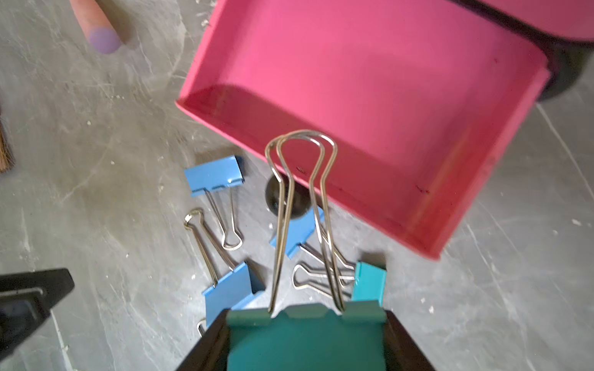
the spot at (52,61) distance from viewpoint: 293 millimeters
estimated 3D distance, the spot at (99,30) to the teal clip @ (305,351): 309 millimeters
which nearer the spot at (18,68) vs the spot at (99,30): The spot at (99,30)
distance camera to the spot at (208,233): 258 millimeters
the spot at (93,33) z distance from camera: 245 millimeters
measured distance the open drawer @ (344,64) to the spot at (272,22): 64 millimeters
the open drawer @ (344,64) depth estimate: 180 millimeters
distance camera to the teal clip @ (305,351): 85 millimeters
